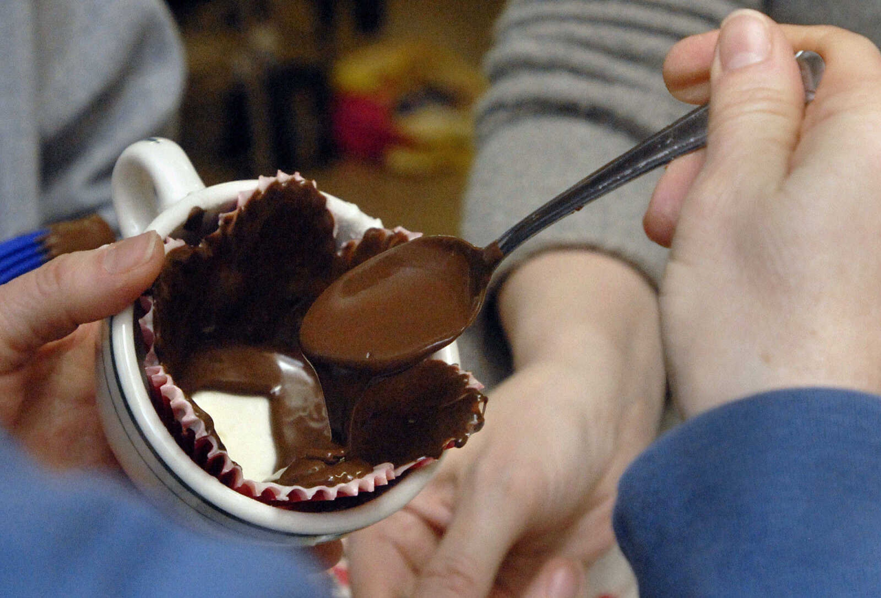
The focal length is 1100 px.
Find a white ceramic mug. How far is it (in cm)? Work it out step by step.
Position in the image: (129, 399)
Edges: (132, 145), (263, 541)
Apparent size = sqrt((263 - 132)**2 + (541 - 145)**2) = 417 px
Physical size ~ 9.9 cm
Depth = focal length * physical size / apparent size = 1100 * 9.9 / 417 = 26.1 cm
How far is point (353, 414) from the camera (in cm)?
29.8
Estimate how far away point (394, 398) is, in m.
0.295
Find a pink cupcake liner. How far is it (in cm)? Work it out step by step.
Position in the image: (196, 428)
Edges: (228, 486), (334, 205)
Apparent size = sqrt((334 - 228)**2 + (486 - 205)**2) = 300 px
Physical size ~ 7.1 cm
Depth = focal length * physical size / apparent size = 1100 * 7.1 / 300 = 26.0 cm
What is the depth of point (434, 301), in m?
0.289
